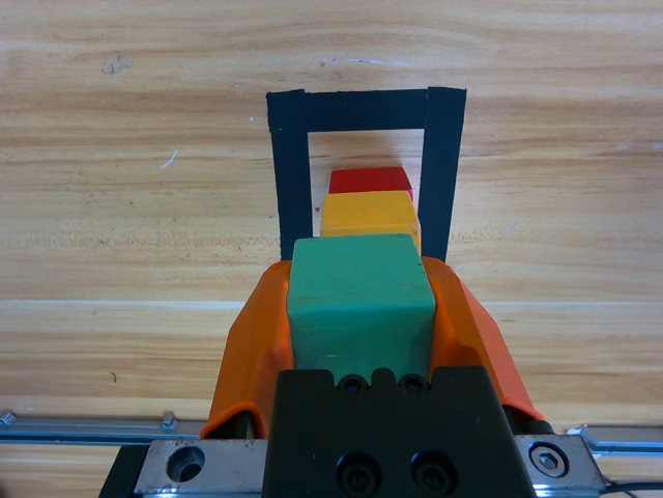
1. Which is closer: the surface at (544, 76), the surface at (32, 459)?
the surface at (544, 76)
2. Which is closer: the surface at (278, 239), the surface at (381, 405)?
the surface at (381, 405)
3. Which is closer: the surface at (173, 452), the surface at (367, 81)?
the surface at (173, 452)
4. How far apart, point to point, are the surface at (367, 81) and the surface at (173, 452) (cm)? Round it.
19cm
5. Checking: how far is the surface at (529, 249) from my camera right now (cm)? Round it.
25cm
